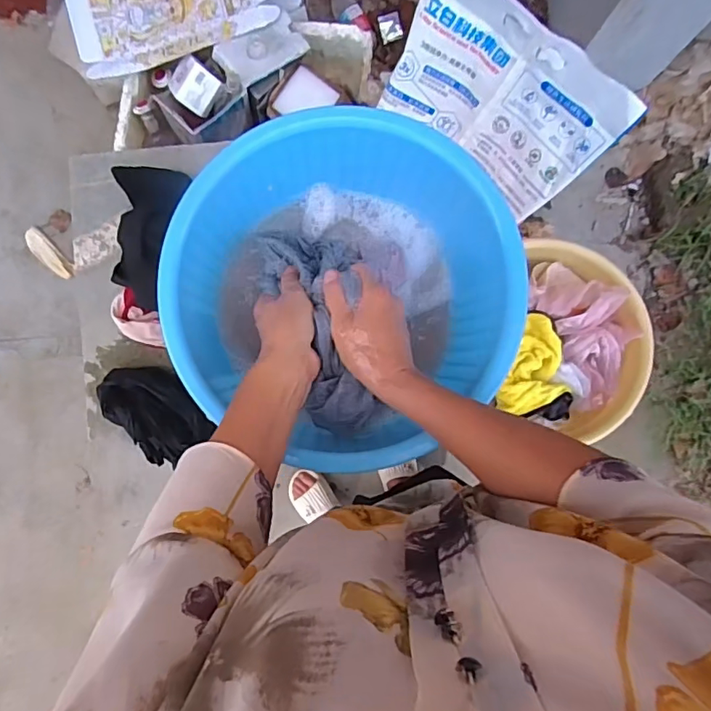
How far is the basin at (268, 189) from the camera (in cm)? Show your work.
Opposite edges: (157, 289), (529, 289)
Real size: about 39.9 cm
Apparent size = 529 - 157 = 372 px
Focal length: about 520 px
Distance from the camera = focal length * real size / apparent size = 520 * 39.9 / 372 = 55.8 cm
